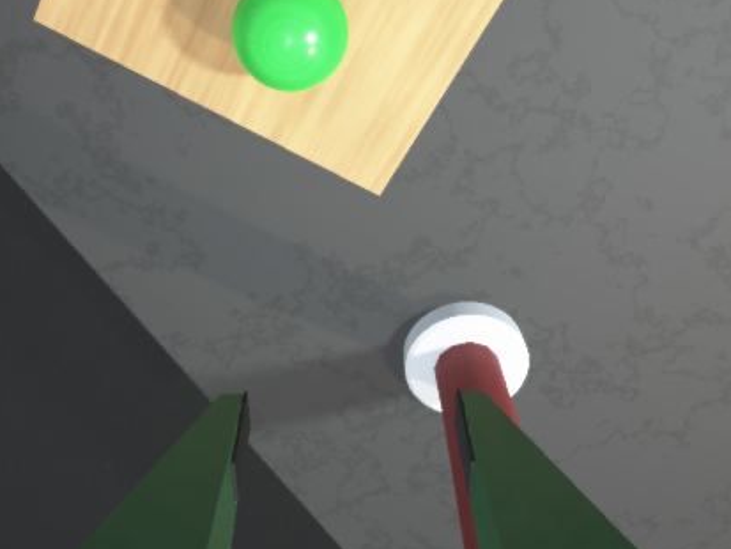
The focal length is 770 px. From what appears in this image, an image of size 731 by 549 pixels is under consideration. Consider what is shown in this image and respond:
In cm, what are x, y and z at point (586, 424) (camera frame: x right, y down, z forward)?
(17.5, 11.8, 62.4)

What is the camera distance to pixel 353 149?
0.500 meters

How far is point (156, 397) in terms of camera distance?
4.858 feet

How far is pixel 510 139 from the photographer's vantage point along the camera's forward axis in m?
0.501

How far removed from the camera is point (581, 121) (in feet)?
1.629

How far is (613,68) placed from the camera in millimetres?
480

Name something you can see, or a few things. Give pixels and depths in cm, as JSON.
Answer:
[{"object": "ball", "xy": [291, 30], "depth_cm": 39.6}]

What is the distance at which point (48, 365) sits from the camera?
143.5 cm

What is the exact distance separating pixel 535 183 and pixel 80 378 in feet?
3.834

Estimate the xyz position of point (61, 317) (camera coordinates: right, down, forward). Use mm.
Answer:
(-552, 78, 1383)

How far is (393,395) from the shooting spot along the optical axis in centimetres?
60.3

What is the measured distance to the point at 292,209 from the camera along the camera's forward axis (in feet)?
1.707
